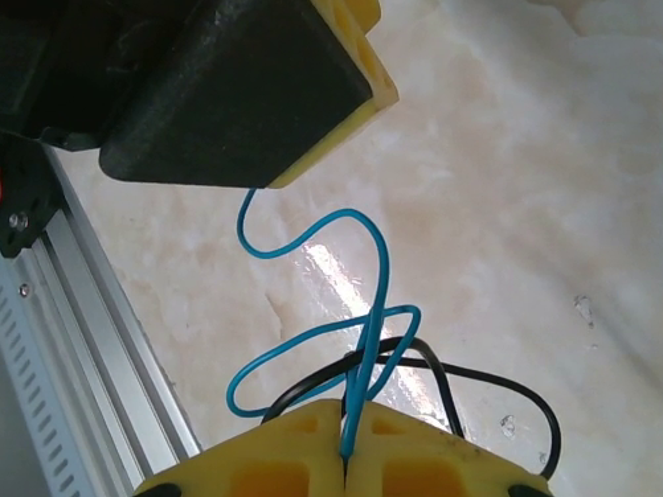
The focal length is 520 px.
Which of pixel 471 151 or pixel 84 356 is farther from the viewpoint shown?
pixel 84 356

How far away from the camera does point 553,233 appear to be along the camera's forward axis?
0.646 ft

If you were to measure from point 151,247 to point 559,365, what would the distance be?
0.758ft

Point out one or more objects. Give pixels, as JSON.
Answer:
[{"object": "blue cable", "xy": [369, 327]}, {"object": "black cable", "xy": [504, 382]}]

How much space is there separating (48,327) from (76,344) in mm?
34

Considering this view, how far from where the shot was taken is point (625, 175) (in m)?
0.185

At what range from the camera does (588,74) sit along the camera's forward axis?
0.194 m

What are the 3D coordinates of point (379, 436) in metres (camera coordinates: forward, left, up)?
(0.078, -0.007, -0.028)

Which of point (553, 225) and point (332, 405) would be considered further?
point (553, 225)

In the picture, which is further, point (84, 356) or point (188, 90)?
point (84, 356)

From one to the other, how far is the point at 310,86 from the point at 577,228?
0.139 meters

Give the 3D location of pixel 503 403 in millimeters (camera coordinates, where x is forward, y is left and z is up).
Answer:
(202, -67, -61)

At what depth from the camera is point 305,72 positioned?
0.091 metres

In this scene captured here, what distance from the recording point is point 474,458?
70 millimetres

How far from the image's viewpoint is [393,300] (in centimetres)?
22.9

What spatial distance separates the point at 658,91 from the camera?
18.1cm

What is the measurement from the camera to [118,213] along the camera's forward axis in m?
0.331

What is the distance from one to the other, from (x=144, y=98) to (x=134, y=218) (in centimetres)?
24.2
